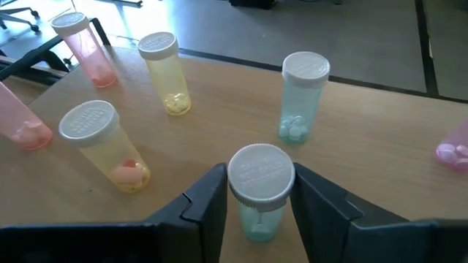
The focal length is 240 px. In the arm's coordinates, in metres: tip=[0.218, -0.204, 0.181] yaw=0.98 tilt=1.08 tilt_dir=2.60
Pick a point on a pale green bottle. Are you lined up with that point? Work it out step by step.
Pale green bottle: at (260, 191)
Spot straight below the gripper: (261, 171)
Offset right in the image ≈ -0.001 m
Offset up in the image ≈ -0.018 m
Image right, in the arm's axes = (cos(yaw), sin(yaw)) = (cos(0.98), sin(0.98)) = (0.557, 0.830)
Image up, in the arm's axes = (-sin(yaw), cos(yaw)) = (-0.830, 0.557)
Move = offset right × image right + offset up × image up = -0.001 × (0.557, 0.830) + (-0.018) × (-0.830, 0.557) = (0.014, -0.011) m
Target = tip + move = (0.218, -0.204) + (0.014, -0.011) = (0.232, -0.215) m
Distance to move = √(0.014² + (-0.011)²) = 0.018 m
Lined up (within 0.02 m)? 0.018 < 0.02, so yes
